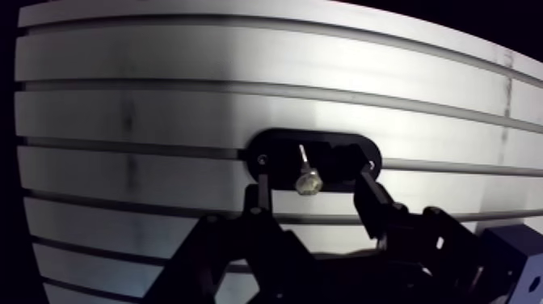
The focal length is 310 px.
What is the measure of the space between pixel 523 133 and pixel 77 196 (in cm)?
44.1

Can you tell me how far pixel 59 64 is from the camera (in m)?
0.210

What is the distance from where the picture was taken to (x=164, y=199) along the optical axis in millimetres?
237

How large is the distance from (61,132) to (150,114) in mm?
85

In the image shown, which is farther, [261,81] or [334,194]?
[334,194]

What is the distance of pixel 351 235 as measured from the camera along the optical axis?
0.250 metres

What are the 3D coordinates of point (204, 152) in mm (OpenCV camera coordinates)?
(-43, -2, 235)

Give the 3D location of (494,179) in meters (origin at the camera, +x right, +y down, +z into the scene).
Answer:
(0.236, 0.024, 0.247)

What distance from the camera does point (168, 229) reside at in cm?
24.3

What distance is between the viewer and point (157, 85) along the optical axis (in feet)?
0.730

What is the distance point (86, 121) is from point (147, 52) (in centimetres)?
7.5

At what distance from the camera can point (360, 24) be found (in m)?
0.214

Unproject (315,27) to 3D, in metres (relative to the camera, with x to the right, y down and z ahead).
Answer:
(0.042, -0.097, 0.218)

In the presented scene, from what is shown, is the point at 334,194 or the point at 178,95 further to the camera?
the point at 334,194

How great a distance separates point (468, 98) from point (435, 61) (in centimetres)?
4.9

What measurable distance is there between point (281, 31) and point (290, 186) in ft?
0.375

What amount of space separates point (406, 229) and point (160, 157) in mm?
181

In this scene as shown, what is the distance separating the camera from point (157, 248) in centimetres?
24.6

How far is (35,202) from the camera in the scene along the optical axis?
9.20 inches

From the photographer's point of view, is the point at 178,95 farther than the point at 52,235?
No

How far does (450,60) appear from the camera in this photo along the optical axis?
221 millimetres
